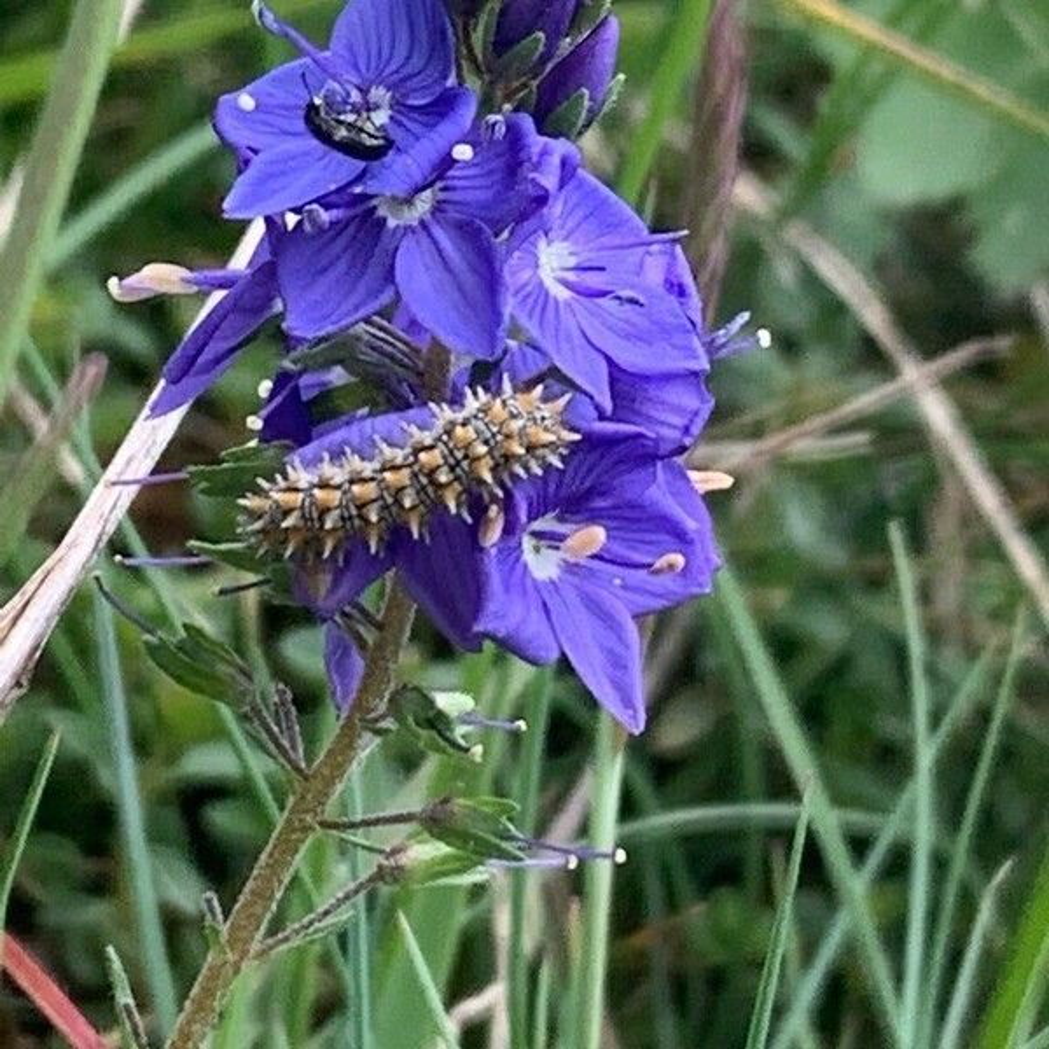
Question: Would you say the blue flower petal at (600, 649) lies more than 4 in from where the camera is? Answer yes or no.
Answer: yes

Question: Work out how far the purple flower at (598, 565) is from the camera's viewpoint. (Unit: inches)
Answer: 6.7

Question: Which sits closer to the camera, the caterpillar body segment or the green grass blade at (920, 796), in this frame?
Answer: caterpillar body segment

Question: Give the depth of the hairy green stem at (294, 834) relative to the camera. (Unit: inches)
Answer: 6.7

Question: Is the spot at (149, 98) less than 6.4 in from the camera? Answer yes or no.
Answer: no

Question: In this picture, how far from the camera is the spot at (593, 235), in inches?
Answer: 6.6

